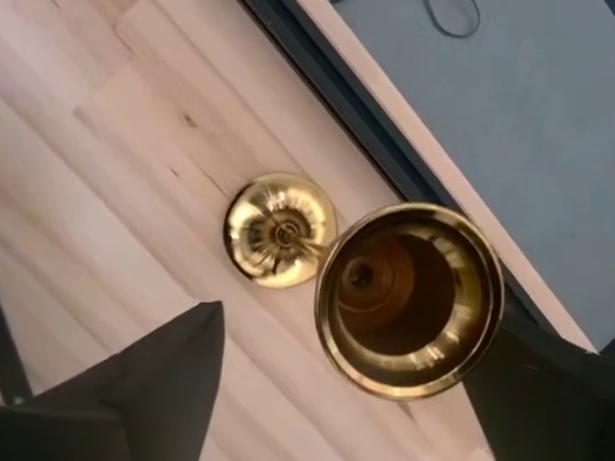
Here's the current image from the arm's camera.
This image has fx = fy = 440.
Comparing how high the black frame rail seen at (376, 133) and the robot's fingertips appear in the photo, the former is higher.
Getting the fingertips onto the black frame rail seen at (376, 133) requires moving 3 centimetres right, 2 centimetres up and 16 centimetres forward.
